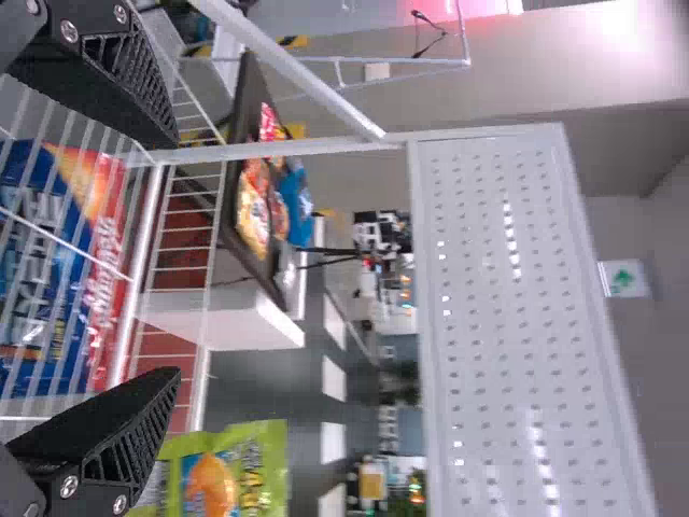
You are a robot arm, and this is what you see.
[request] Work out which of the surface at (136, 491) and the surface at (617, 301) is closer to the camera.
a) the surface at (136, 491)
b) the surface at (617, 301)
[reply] a)
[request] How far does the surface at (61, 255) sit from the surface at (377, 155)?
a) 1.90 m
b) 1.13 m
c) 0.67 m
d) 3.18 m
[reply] a)
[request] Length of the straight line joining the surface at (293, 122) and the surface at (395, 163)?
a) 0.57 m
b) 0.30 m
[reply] a)
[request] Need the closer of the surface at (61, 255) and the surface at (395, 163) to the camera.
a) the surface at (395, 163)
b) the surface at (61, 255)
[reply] b)
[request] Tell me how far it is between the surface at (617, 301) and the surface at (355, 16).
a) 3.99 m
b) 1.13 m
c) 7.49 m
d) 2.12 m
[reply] d)
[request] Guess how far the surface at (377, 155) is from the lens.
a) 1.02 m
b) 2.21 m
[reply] b)
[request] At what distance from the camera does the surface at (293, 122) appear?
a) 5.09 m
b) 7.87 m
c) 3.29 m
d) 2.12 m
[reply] d)
